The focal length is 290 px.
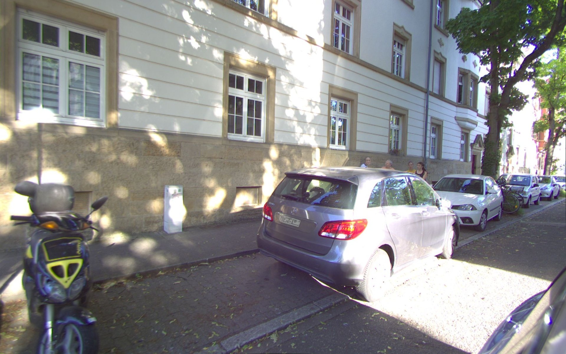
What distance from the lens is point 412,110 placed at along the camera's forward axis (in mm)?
12914

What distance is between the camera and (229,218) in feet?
23.2

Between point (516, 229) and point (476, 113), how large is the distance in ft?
39.8

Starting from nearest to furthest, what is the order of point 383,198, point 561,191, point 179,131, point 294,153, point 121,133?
point 383,198
point 121,133
point 179,131
point 294,153
point 561,191

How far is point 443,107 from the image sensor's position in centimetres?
1512

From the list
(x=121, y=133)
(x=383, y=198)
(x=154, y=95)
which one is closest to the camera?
(x=383, y=198)

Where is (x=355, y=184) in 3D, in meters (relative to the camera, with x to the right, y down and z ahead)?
(0.93, 0.13, 3.56)

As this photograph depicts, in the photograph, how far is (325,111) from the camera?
9.24 m

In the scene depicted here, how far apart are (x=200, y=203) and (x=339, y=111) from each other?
5833 millimetres

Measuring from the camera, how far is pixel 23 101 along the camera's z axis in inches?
189

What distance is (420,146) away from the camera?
44.6 ft

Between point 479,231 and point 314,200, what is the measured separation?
6.31m

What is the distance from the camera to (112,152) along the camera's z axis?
538 cm

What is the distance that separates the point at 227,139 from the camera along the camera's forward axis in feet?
22.8

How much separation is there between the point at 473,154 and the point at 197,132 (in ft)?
60.4

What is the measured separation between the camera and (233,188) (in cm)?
712

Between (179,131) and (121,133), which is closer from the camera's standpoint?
(121,133)

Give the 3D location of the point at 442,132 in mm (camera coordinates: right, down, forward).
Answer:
(8580, -2079, 15358)

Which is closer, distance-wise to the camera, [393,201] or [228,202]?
[393,201]

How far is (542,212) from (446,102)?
6.55 m

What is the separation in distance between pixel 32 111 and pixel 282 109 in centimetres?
533

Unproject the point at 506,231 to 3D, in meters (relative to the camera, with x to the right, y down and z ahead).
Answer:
(5.98, 1.47, 7.70)
